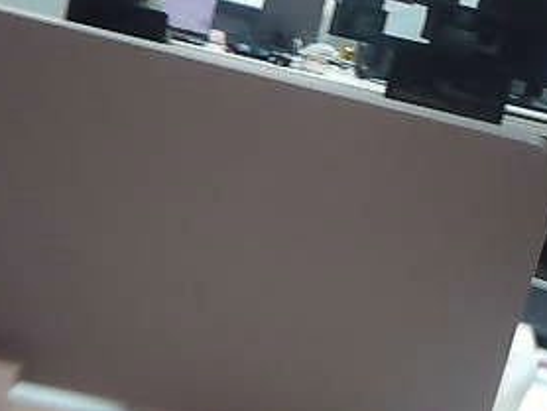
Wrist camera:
Guess how far the grey partition at pixel x=89, y=223 is from the lens.
Answer: 0.80 meters
Which lies at the greater depth: the spot at pixel x=144, y=172 or the spot at pixel x=252, y=44?
Answer: The spot at pixel x=252, y=44
Is the spot at pixel x=538, y=22 less than 8 meters out from the lens? Write 1 for yes and 0 for no.
Answer: 1
Is distance camera to the spot at pixel x=221, y=176 smaller than 0.36 meters? Write 1 for yes and 0 for no.
Answer: 0
What's the length of the vector from the spot at pixel x=144, y=172 to the spot at pixel x=335, y=34?
Answer: 3.10 meters
Give me the range from the camera to the spot at pixel x=528, y=58.
Answer: 3.59 meters
What's the distance from my viewpoint to the spot at pixel x=335, y=34?
Answer: 3.78 meters
